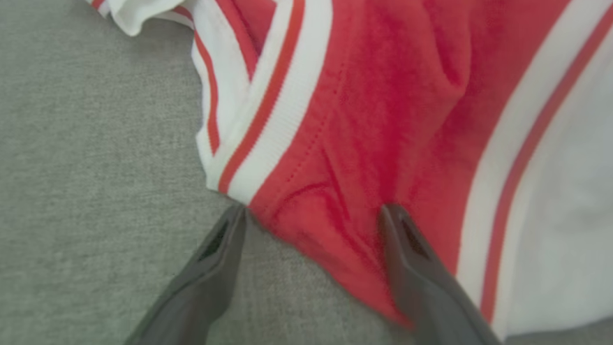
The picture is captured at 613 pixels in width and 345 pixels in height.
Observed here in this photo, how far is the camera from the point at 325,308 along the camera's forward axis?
0.096m

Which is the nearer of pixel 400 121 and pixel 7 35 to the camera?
pixel 400 121

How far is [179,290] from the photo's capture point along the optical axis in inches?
2.85

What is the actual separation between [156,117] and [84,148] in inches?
1.15

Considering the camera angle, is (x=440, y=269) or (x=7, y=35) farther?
(x=7, y=35)

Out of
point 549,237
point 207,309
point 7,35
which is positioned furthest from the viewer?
point 7,35

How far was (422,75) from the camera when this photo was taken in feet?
0.332

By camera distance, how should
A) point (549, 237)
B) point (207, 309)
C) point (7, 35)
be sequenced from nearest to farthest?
point (207, 309)
point (549, 237)
point (7, 35)

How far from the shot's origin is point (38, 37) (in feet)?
0.580

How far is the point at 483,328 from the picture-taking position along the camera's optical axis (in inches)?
2.53

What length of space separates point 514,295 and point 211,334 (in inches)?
3.44

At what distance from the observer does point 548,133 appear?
10.0cm

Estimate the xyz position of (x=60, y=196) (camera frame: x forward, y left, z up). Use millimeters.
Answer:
(114, 85, -8)

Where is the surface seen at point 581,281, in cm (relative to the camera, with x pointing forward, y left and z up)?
(9.4, -8.2, -3.2)

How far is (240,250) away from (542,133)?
0.314 ft

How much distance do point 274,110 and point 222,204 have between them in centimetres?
3.7

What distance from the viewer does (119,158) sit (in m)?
0.126

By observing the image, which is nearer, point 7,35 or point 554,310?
point 554,310

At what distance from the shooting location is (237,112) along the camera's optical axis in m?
0.109

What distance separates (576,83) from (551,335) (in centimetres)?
7.5

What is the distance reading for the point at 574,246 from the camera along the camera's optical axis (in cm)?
9.7

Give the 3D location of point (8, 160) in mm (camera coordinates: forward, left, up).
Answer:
(123, 111, 5)

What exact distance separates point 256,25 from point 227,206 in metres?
0.066
